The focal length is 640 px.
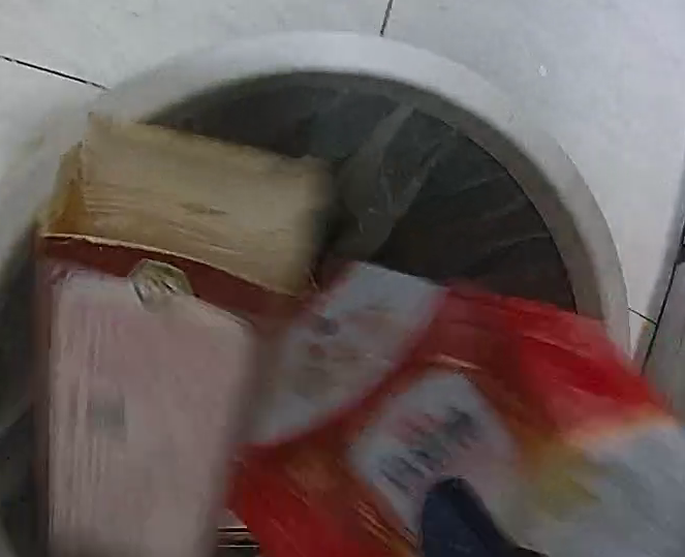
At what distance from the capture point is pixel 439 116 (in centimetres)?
20.8

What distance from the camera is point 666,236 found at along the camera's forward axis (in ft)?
1.966

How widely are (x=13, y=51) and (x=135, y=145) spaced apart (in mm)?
277

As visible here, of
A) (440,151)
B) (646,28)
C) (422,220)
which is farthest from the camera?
(646,28)

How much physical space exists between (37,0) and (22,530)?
34.4 cm

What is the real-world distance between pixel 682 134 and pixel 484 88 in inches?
20.47

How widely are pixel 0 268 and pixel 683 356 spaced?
0.565 metres

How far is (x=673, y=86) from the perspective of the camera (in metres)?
0.584

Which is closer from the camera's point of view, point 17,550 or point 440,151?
point 17,550

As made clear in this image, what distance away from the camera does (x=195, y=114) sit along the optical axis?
17.9 cm

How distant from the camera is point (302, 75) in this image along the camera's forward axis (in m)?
0.184

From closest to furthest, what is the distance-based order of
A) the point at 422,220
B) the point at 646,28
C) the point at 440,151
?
the point at 440,151 < the point at 422,220 < the point at 646,28

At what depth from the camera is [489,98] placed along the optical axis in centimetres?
20.2

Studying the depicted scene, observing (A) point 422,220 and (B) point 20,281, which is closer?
(B) point 20,281

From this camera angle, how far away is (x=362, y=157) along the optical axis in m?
0.238

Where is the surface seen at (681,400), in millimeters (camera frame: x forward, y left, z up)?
(510, -317, -102)

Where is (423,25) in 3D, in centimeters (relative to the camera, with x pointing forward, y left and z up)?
(46.5, -7.2, 19.4)

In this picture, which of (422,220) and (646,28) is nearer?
(422,220)

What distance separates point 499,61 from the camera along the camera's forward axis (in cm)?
49.6

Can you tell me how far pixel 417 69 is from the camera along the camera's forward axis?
192 mm

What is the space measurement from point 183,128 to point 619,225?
0.503 metres

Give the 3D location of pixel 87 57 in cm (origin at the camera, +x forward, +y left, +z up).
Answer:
(37.6, 16.2, 15.0)

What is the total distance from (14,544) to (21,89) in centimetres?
30.8
